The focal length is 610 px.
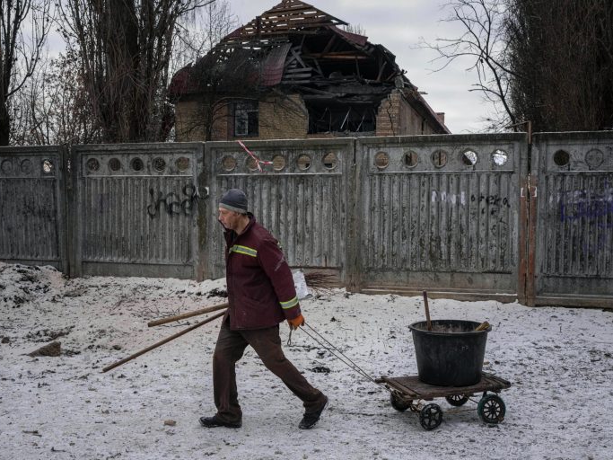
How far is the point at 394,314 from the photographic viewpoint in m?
7.89

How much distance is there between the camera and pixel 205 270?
9185 millimetres

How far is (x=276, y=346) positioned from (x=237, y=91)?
20.6 m

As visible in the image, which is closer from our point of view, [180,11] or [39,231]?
[39,231]

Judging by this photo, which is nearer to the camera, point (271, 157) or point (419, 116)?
point (271, 157)

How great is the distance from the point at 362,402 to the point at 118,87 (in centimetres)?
825

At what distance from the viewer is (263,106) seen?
25.1m

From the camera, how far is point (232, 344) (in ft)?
15.3

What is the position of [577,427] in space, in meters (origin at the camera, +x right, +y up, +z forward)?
(1.99, -1.44, 4.51)

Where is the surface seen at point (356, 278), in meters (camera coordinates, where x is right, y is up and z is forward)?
(0.70, -0.67, 8.58)

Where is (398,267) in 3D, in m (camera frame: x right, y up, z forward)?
(1.25, -0.51, 8.43)

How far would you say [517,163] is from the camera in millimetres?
7960

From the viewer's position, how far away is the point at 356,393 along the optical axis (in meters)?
5.35

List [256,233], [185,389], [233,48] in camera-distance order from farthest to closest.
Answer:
[233,48]
[185,389]
[256,233]

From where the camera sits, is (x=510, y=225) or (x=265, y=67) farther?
(x=265, y=67)

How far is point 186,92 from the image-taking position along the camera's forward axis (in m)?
23.0

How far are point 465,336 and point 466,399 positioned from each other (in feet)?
2.15

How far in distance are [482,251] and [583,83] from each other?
395 cm

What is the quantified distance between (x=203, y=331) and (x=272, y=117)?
18.6 metres

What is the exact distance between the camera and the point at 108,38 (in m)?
11.3

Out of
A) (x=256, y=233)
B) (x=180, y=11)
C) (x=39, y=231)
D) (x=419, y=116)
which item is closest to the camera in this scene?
(x=256, y=233)

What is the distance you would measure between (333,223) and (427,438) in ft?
15.1

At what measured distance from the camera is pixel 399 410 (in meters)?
4.88
